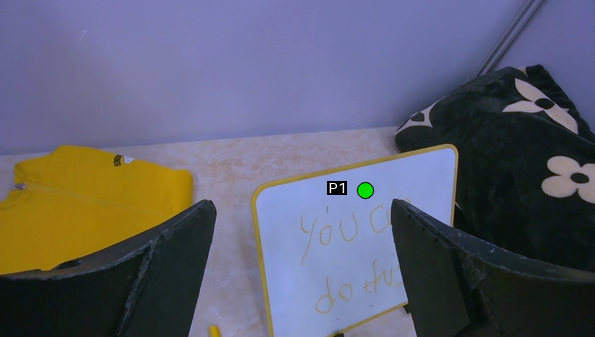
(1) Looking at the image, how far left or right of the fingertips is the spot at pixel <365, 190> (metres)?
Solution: Right: 0.091 meters.
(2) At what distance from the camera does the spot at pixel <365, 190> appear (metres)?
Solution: 0.438 meters.
